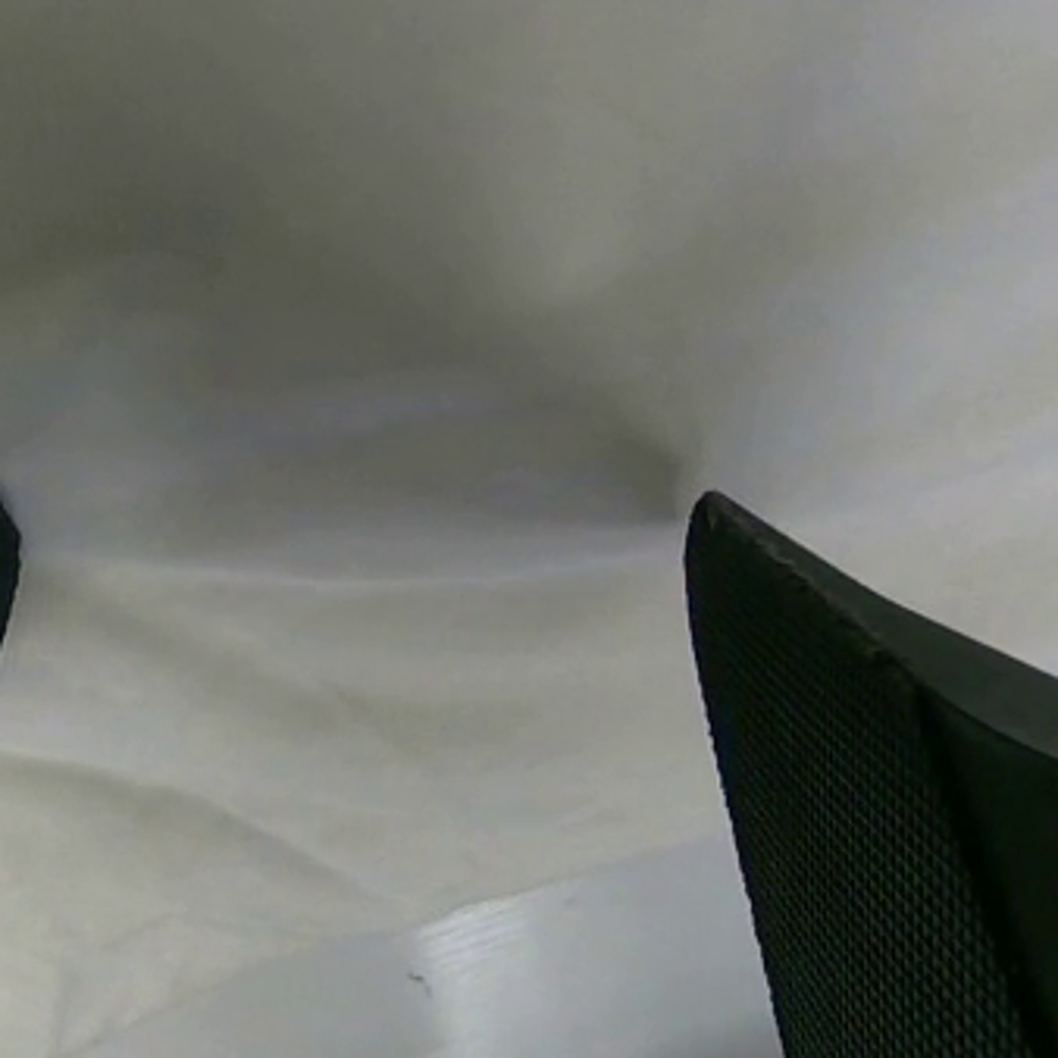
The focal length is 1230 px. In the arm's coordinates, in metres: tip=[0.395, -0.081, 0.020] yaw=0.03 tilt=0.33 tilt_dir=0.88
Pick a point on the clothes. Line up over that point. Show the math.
Clothes: at (389, 79)
Going straight down, the gripper lands at: (331, 483)
Gap right in the image ≈ 0.007 m
Gap up in the image ≈ 0.054 m
Image right, in the arm's axes = (cos(yaw), sin(yaw)) = (cos(0.03), sin(0.03)) = (1.000, 0.030)
Image up, in the arm's axes = (-sin(yaw), cos(yaw)) = (-0.030, 1.000)
Move = gap right × image right + gap up × image up = 0.007 × (1.000, 0.030) + 0.054 × (-0.030, 1.000) = (0.005, 0.054) m
Target = tip + move = (0.395, -0.081) + (0.005, 0.054) = (0.400, -0.027) m
Length of the move = √(0.005² + 0.054²) = 0.054 m
Lined up before the move (within 0.02 m)? 0.054 ≥ 0.02, so no
